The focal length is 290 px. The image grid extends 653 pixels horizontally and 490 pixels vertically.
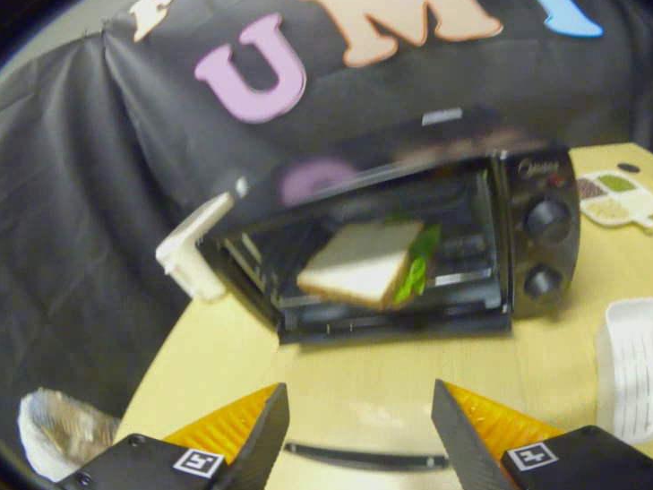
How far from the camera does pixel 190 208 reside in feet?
3.013

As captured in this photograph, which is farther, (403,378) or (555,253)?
(403,378)

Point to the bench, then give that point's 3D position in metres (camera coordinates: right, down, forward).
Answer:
(374, 385), at (0.046, 0.162, 0.262)

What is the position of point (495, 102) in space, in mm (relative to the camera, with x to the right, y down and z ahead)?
(344, -365, 483)

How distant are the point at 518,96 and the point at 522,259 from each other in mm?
530

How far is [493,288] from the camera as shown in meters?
0.244

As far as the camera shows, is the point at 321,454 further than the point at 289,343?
No

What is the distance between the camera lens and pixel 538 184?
15.1 cm

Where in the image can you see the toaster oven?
[410, 242]

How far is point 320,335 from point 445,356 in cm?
14.0

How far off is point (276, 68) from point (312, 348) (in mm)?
678

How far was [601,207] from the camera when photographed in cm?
28.1

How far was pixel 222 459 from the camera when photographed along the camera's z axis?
0.062 meters

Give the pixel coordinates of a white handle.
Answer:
[191,255]

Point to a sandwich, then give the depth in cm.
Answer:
(361,264), 27.8 cm

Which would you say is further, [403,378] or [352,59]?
[352,59]

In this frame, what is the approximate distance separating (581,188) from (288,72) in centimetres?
65.7

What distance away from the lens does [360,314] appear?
0.312 meters

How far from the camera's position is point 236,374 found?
357mm

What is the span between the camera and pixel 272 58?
0.553m

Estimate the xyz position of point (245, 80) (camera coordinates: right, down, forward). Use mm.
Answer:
(-216, -477, 609)
